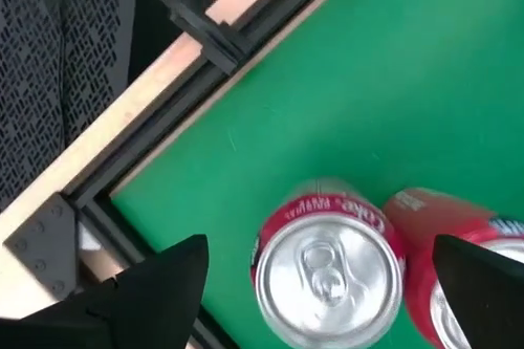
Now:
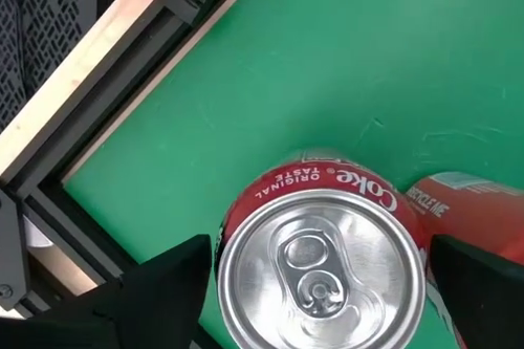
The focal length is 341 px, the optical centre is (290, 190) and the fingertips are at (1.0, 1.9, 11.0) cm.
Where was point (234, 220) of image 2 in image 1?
[267, 234]
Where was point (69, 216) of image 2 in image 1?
[117, 224]
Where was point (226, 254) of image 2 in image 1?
[262, 259]
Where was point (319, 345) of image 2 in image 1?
[326, 327]
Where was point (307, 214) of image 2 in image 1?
[320, 231]
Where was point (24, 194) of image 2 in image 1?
[81, 204]
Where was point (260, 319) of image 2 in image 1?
[285, 307]
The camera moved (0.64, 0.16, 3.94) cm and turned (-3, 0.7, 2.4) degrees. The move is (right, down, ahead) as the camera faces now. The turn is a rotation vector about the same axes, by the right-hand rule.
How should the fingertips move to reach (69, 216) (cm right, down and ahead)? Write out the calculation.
Same point in image 1: (117, 224)
Lens distortion: small
Corrected for the turn = (117, 224) rotated by (3, -0.7, -2.4) degrees = (114, 214)
Parallax in x = 114 - 69 = 45 px
Pixels from centre = 114 - 290 = -176 px
Depth = (focal length * move right - pixels from centre * move ahead) / parallax = (341 * 0.64 - (-176) * 3.94) / 45 = (218.24 - (-693.44)) / 45 = 911.68 / 45 = 20.3 cm
Right of the camera ≈ -13.4 cm
Down from the camera ≈ 1.6 cm
Offset = (right, down, depth) - fingertips = (-13.4, 1.6, 20.3) - (1.0, 1.9, 11.0) = (-14.4, -0.3, 9.3) cm
Would the fingertips close on that exact spot? no
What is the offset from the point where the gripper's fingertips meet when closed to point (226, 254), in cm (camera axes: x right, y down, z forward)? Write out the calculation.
Same point in image 1: (262, 259)
Lens distortion: small
Corrected for the turn = (262, 259) rotated by (3, -0.7, -2.4) degrees = (261, 242)
Parallax in x = 261 - 226 = 35 px
Pixels from centre = 261 - 290 = -29 px
Depth = (focal length * move right - pixels from centre * move ahead) / parallax = (341 * 0.64 - (-29) * 3.94) / 35 = (218.24 - (-114.26)) / 35 = 332.5 / 35 = 9.5 cm
Right of the camera = (x - centre x) * depth / focal length = (226 - 290) * 9.5 / 341 = -1.8 cm
Down from the camera = (y - centre y) * depth / focal length = (254 - 190) * 9.5 / 341 = 1.8 cm
Offset = (right, down, depth) - fingertips = (-1.8, 1.8, 9.5) - (1.0, 1.9, 11.0) = (-2.8, -0.1, -1.5) cm
Would the fingertips close on that exact spot? maybe
